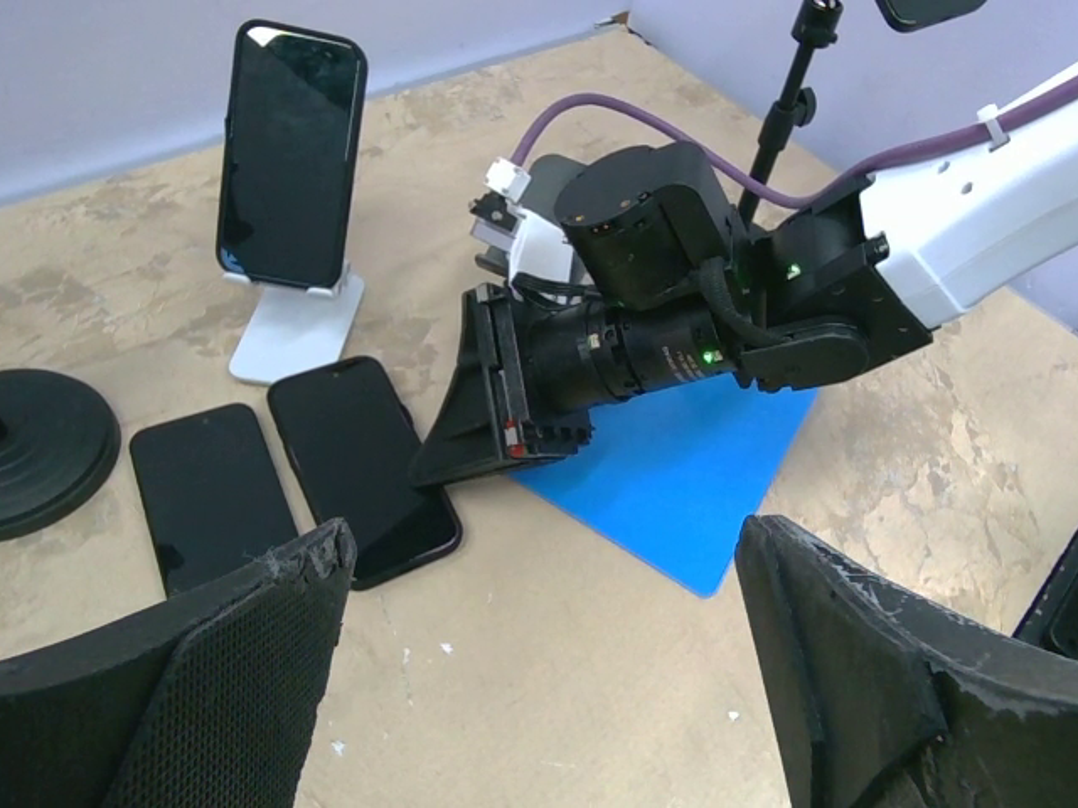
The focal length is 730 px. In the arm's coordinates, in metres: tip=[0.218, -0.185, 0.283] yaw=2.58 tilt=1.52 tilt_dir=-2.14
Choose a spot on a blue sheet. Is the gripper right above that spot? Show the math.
Blue sheet: at (664, 483)
Going straight down, the gripper lands at: (488, 804)
Error right in the image ≈ 0.099 m
Error up in the image ≈ 0.197 m
Image right, in the arm's axes = (cos(yaw), sin(yaw)) = (cos(2.58), sin(2.58)) = (-0.846, 0.533)
Image up, in the arm's axes = (-sin(yaw), cos(yaw)) = (-0.533, -0.846)
Move = error right × image right + error up × image up = 0.099 × (-0.846, 0.533) + 0.197 × (-0.533, -0.846) = (-0.189, -0.114) m
New position = tip + move = (0.218, -0.185) + (-0.189, -0.114) = (0.029, -0.299) m
Distance to move = √((-0.189)² + (-0.114)²) = 0.221 m
Lined up (within 0.02 m)? 0.221 ≥ 0.02, so no
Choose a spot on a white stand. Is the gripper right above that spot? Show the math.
White stand: at (297, 329)
Going straight down, the gripper lands at: (488, 804)
Error right in the image ≈ -0.160 m
Error up in the image ≈ 0.287 m
Image right, in the arm's axes = (cos(yaw), sin(yaw)) = (cos(2.58), sin(2.58)) = (-0.846, 0.533)
Image up, in the arm's axes = (-sin(yaw), cos(yaw)) = (-0.533, -0.846)
Move = error right × image right + error up × image up = -0.160 × (-0.846, 0.533) + 0.287 × (-0.533, -0.846) = (-0.018, -0.328) m
New position = tip + move = (0.218, -0.185) + (-0.018, -0.328) = (0.200, -0.513) m
Distance to move = √((-0.018)² + (-0.328)²) = 0.328 m
Lined up (within 0.02 m)? 0.328 ≥ 0.02, so no
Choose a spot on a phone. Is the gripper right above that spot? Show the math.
Phone: at (297, 68)
Going straight down, the gripper lands at: (488, 804)
Error right in the image ≈ -0.155 m
Error up in the image ≈ 0.350 m
Image right, in the arm's axes = (cos(yaw), sin(yaw)) = (cos(2.58), sin(2.58)) = (-0.846, 0.533)
Image up, in the arm's axes = (-sin(yaw), cos(yaw)) = (-0.533, -0.846)
Move = error right × image right + error up × image up = -0.155 × (-0.846, 0.533) + 0.350 × (-0.533, -0.846) = (-0.055, -0.379) m
New position = tip + move = (0.218, -0.185) + (-0.055, -0.379) = (0.163, -0.564) m
Distance to move = √((-0.055)² + (-0.379)²) = 0.383 m
Lined up (within 0.02 m)? 0.383 ≥ 0.02, so no
